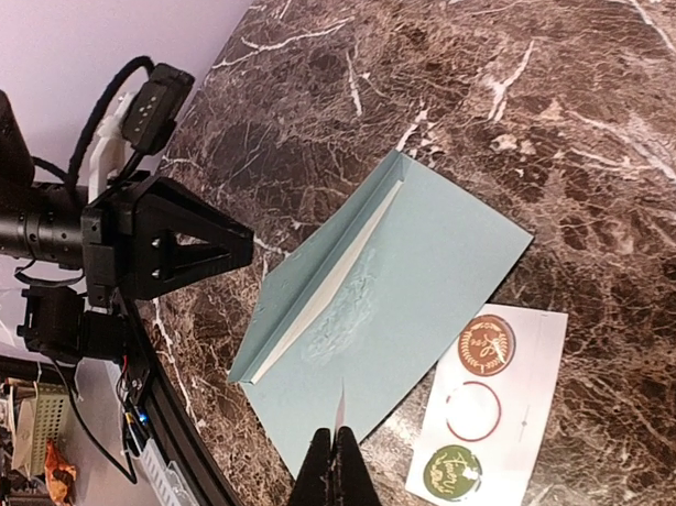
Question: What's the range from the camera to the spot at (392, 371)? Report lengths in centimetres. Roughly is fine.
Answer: 21

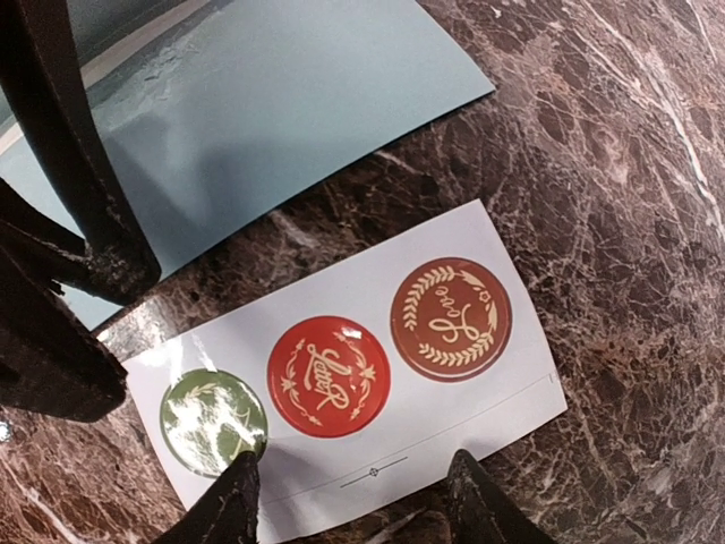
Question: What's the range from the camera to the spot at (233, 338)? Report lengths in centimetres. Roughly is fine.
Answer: 10

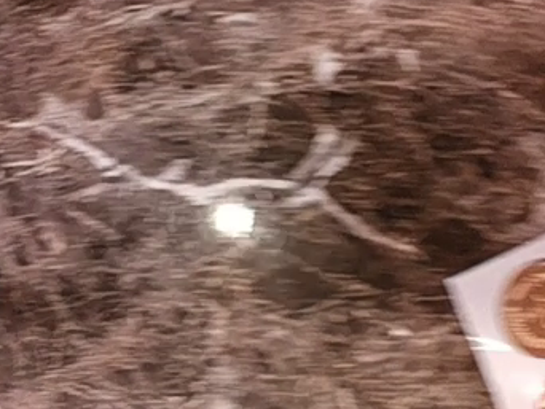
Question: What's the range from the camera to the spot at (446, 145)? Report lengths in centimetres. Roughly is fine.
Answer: 18

